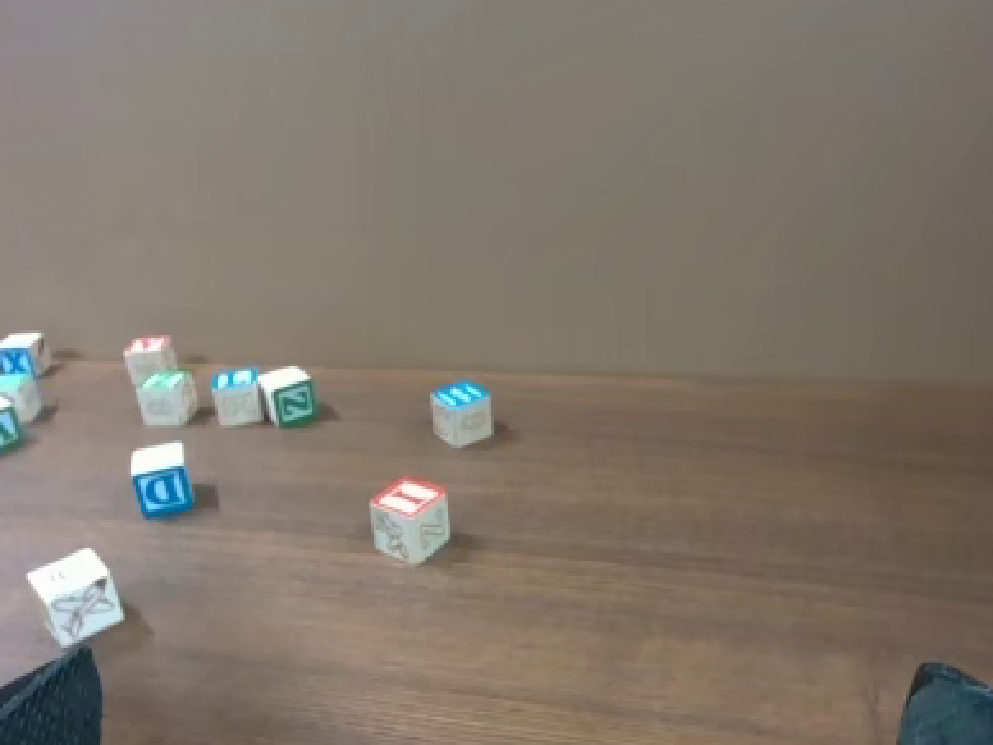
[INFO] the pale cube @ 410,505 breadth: 3.9cm
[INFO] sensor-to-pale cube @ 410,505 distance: 41.9cm
